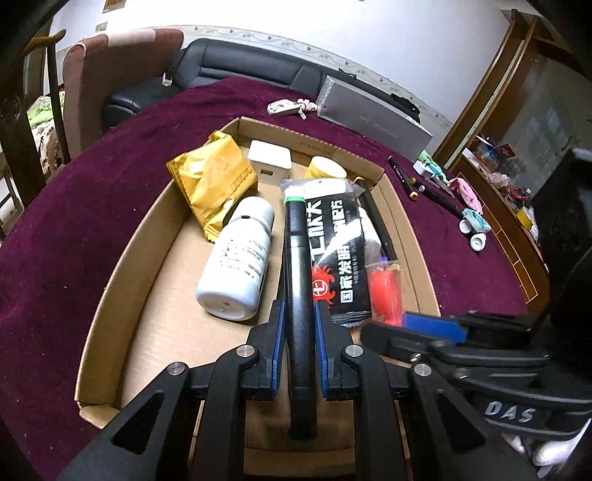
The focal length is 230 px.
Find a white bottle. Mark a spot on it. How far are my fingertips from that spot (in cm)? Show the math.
Where the fingertips would meet: pixel (296, 309), depth ≈ 13.1 cm
White bottle: pixel (237, 263), depth ≈ 10.9 cm
Forward = object depth - fingertip depth = 10.9 - 13.1 = -2.2 cm
Right of the fingertips ≈ -2.9 cm
Down from the fingertips ≈ -2.9 cm
Straight-line distance = √(forward² + right² + down²) = √((-2.2)² + (-2.9)² + (-2.9)²) = 4.7 cm
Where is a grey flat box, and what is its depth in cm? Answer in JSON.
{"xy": [374, 115], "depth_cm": 42.5}
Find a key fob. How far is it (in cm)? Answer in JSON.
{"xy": [283, 107], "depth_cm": 37.1}
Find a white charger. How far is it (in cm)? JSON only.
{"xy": [269, 159], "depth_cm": 20.3}
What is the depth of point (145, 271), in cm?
10.7
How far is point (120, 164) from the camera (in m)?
0.16
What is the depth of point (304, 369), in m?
0.10
